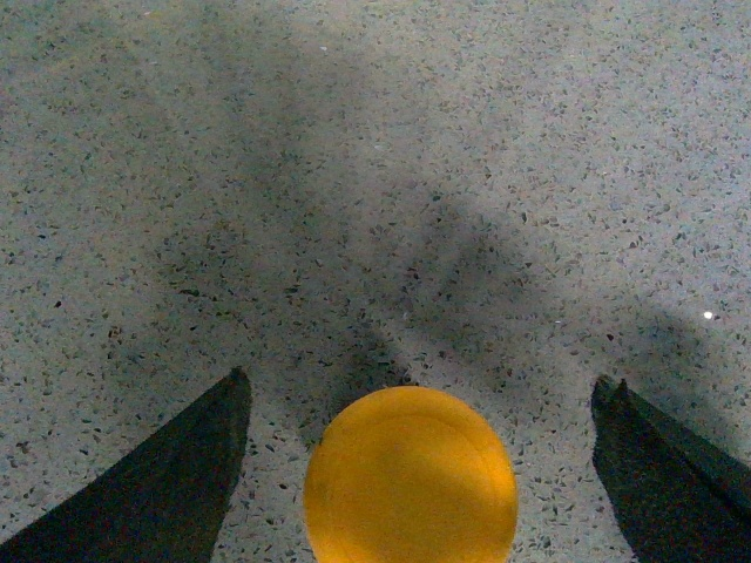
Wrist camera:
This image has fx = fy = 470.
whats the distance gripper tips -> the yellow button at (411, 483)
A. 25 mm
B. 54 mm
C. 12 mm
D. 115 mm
A
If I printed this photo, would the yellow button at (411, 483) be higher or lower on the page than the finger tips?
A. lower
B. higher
A
